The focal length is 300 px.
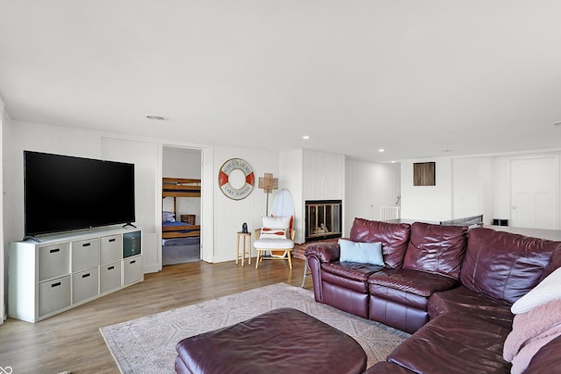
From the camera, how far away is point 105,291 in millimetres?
3889

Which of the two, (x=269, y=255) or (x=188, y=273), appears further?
(x=269, y=255)

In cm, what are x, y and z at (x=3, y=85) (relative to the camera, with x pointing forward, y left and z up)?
(254, 233, 85)

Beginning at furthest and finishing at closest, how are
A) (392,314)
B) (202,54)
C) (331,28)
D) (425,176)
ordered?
1. (425,176)
2. (392,314)
3. (202,54)
4. (331,28)

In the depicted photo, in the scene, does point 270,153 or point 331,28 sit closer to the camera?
point 331,28

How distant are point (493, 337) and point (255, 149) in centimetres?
513

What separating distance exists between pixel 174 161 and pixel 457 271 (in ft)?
22.5

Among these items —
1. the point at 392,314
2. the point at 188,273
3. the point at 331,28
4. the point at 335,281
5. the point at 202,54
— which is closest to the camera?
the point at 331,28

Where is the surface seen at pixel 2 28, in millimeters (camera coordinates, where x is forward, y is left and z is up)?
(1641, 1507, 860)

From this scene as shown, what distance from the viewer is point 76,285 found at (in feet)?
11.5

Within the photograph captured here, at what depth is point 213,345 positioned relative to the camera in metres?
1.72

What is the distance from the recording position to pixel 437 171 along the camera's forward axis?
7.85 meters

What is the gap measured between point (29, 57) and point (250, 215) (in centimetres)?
462

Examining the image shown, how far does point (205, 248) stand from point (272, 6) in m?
5.02

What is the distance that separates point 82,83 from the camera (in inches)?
98.5

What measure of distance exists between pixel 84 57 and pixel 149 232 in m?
3.57

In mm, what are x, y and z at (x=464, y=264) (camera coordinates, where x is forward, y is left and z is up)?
(2893, -1770, -744)

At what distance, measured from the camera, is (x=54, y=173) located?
11.5 ft

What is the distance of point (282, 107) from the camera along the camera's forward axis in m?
3.20

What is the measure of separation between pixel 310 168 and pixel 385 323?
3.89 metres

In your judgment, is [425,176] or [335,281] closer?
[335,281]

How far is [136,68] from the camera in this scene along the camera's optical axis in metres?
2.17

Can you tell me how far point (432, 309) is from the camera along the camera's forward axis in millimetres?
2496
